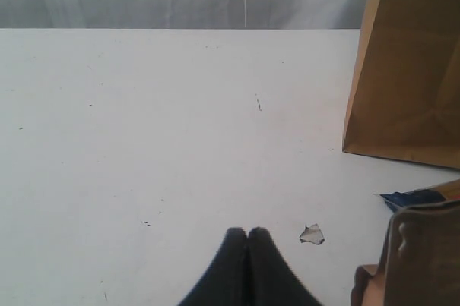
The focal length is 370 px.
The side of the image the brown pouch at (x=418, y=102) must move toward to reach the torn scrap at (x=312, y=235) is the left.
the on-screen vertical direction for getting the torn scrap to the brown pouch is up
